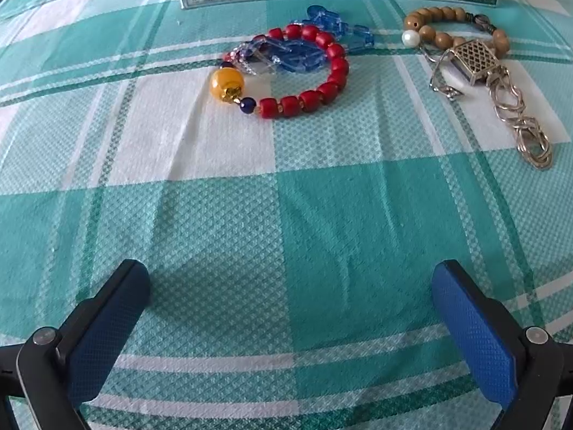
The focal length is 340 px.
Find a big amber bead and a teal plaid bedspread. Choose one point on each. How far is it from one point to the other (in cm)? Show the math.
Big amber bead: at (227, 82), depth: about 15.3 cm
Teal plaid bedspread: at (291, 371), depth: about 9.3 cm
Difference across the image: about 10.9 cm
Depth difference = 15.3 - 9.3 = 6.0 cm
Straight-line distance = sqrt(difference across the image^2 + depth difference^2) = sqrt(10.9^2 + 6.0^2) = 12.4 cm
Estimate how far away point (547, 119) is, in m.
0.158
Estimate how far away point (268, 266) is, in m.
0.114
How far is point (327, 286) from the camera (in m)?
0.110
